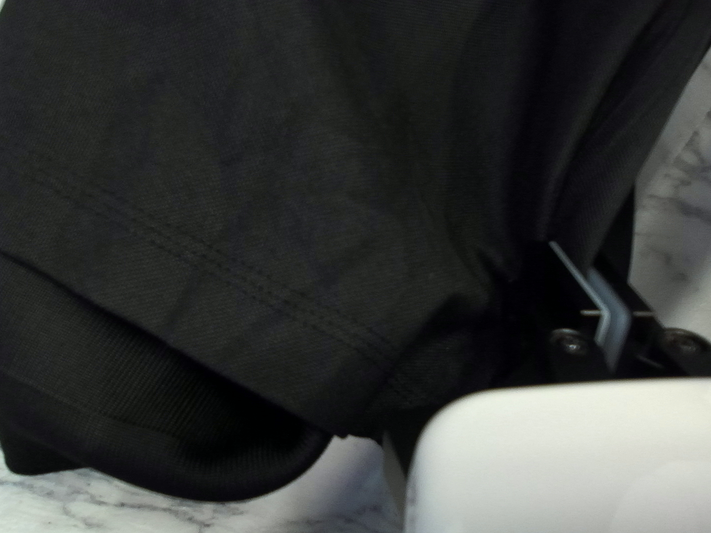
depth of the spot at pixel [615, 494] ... 6.5 cm
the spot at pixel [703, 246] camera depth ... 32.8 cm
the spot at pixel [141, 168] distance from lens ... 13.6 cm
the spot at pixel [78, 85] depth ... 13.5 cm
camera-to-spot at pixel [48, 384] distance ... 13.6 cm
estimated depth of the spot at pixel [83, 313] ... 13.9 cm
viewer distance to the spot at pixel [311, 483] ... 25.8 cm
